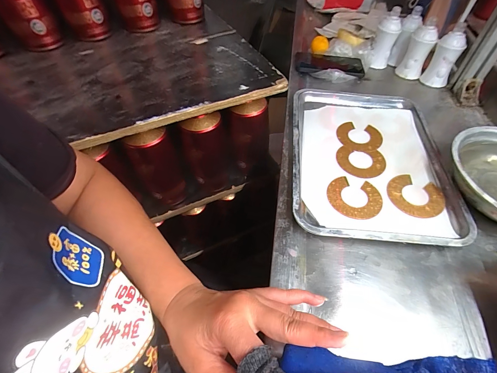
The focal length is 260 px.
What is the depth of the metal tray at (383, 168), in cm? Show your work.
Edges: (292, 213), (470, 213)
Physical span ≈ 30.5 cm
Span in pixels = 470 − 292 = 178 px
Distance from the camera = focal length × physical span ÷ span in pixels = 260 × 30.5 ÷ 178 = 44.6 cm
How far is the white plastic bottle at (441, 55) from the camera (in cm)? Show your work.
Edges: (463, 21), (429, 87)
Physical span ≈ 16.7 cm
Span in pixels = √((463 − 429)² + (87 − 21)²) = 74 px
Distance from the camera = focal length × physical span ÷ span in pixels = 260 × 16.7 ÷ 74 = 58.7 cm
